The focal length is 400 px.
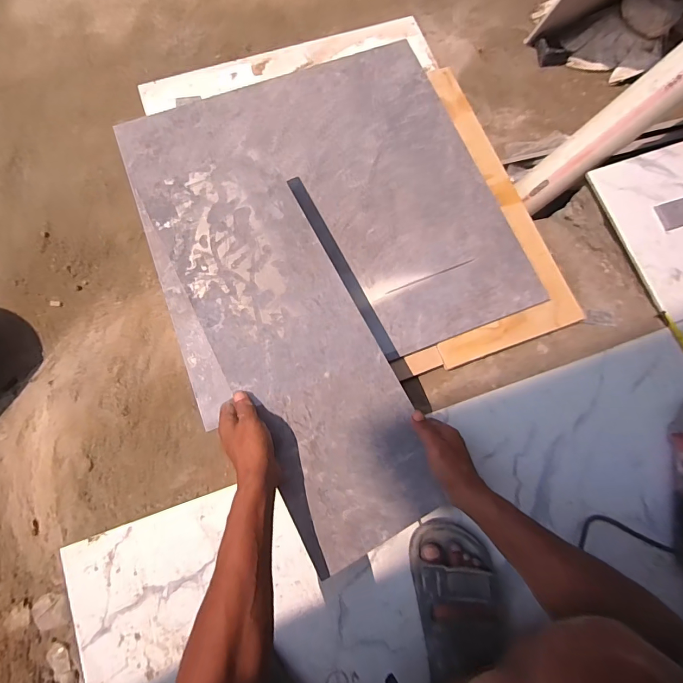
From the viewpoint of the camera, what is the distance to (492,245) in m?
0.71

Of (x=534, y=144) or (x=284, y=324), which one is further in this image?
(x=534, y=144)

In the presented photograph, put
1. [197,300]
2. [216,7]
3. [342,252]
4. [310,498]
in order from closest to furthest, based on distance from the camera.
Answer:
[310,498]
[197,300]
[342,252]
[216,7]

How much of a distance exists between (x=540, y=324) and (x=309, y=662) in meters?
0.61

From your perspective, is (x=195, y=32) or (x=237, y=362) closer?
(x=237, y=362)

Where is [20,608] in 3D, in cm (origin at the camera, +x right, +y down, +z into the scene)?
(-51.5, 42.9, 64.3)

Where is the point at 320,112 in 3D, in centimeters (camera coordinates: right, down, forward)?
(-4.0, -43.8, 76.7)

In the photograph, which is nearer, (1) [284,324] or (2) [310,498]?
(2) [310,498]

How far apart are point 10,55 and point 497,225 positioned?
1.34 metres

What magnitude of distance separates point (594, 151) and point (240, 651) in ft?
2.94

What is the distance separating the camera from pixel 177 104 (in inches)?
30.93

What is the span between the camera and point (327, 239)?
0.70m

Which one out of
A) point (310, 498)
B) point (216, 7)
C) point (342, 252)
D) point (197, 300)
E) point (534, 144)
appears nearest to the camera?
point (310, 498)

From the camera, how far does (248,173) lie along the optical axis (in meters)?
0.62

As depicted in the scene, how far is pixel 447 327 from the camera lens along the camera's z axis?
0.67 metres

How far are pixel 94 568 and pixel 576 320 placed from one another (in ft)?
2.73

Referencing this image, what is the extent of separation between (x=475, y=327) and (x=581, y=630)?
0.48m

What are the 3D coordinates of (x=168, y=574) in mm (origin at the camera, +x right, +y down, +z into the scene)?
(-246, 330, 569)

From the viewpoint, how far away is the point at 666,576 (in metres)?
0.58

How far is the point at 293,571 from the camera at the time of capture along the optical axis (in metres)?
0.57

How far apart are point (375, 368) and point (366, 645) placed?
0.39 m

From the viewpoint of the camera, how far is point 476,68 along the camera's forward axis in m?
1.09

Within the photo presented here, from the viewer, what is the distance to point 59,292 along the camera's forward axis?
0.91 metres
